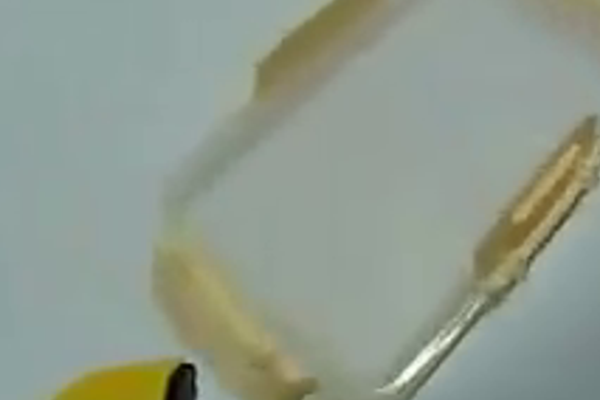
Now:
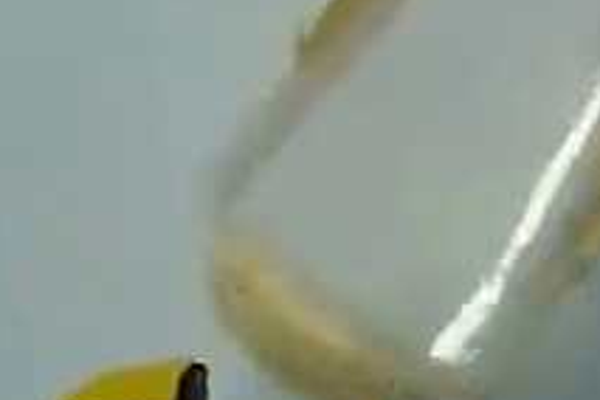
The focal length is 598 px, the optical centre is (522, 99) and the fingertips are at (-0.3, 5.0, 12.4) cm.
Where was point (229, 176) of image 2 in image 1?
[184, 184]
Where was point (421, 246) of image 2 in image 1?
[358, 270]
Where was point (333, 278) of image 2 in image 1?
[267, 282]
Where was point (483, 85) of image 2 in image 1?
[437, 126]
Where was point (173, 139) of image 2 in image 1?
[146, 143]
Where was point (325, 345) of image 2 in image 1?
[250, 338]
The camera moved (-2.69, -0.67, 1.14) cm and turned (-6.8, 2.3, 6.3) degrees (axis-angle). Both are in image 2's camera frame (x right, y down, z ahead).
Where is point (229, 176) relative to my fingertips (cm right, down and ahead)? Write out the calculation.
Same point in image 1: (184, 184)
Lens distortion: too large to triangulate
Depth by eye ≈ 17.7 cm
Right of the camera ≈ -9.5 cm
Down from the camera ≈ 2.5 cm
Offset = (right, down, depth) − fingertips = (-9.5, 2.5, 17.7) − (-0.3, 5.0, 12.4) = (-9.2, -2.5, 5.3) cm
Is that point where the fingertips would close? no
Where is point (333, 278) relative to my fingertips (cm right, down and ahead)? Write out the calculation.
Same point in image 1: (267, 282)
Lens distortion: too large to triangulate
Depth by eye ≈ 16.7 cm
Right of the camera ≈ -5.7 cm
Down from the camera ≈ 5.4 cm
Offset = (right, down, depth) − fingertips = (-5.7, 5.4, 16.7) − (-0.3, 5.0, 12.4) = (-5.4, 0.4, 4.3) cm
Is that point where the fingertips would close? no
